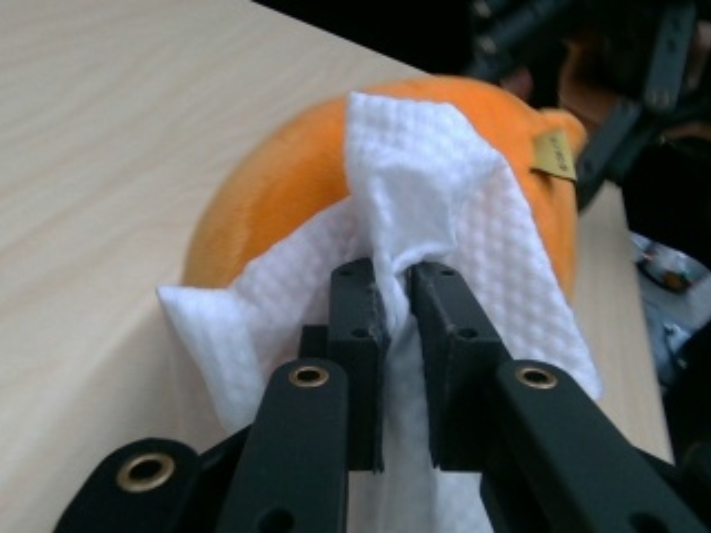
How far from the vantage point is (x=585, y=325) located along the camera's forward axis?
10.11 inches

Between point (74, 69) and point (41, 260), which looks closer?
point (41, 260)

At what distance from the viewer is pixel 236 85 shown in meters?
0.34

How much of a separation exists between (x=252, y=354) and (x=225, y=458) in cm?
3.4

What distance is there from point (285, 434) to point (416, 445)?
3.4 centimetres

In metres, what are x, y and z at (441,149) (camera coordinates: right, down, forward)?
(0.018, -0.024, 0.099)

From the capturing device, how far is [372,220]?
0.10 metres

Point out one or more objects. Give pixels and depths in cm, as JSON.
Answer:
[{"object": "plush ball", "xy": [289, 185], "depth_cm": 11.0}, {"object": "white wipe", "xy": [434, 209], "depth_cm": 9.8}]

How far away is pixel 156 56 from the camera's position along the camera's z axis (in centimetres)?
33.9

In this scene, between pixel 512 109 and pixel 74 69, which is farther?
pixel 74 69

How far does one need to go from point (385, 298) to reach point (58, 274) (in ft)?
0.51

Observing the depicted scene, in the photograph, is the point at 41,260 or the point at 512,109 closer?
the point at 512,109

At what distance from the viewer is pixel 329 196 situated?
0.11m

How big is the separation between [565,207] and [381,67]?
1.144 feet

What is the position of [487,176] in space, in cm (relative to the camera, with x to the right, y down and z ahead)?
(2.9, -2.0, 10.5)

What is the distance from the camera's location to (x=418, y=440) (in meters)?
0.08

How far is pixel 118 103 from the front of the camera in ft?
0.93

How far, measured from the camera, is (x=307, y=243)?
10.1cm
